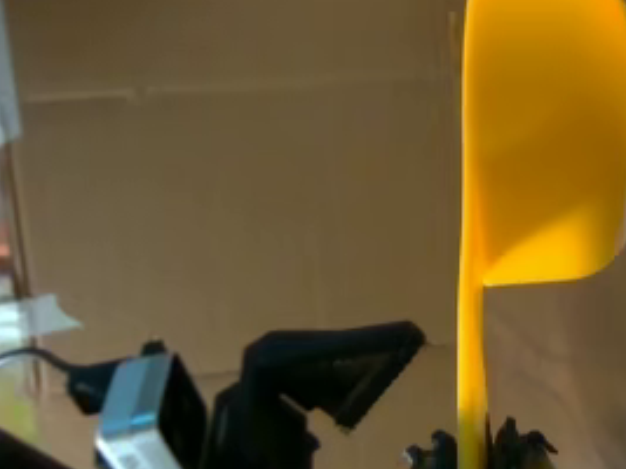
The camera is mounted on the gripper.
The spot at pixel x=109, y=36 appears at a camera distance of 1.035 m.
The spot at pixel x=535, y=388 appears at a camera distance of 0.799 m.
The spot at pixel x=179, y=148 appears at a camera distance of 1.042 m.
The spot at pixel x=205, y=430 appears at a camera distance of 0.339 m.
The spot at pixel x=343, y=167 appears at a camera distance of 1.040 m.
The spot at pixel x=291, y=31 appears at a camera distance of 1.030 m.
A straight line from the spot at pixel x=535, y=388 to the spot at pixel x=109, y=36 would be 0.692 m long.
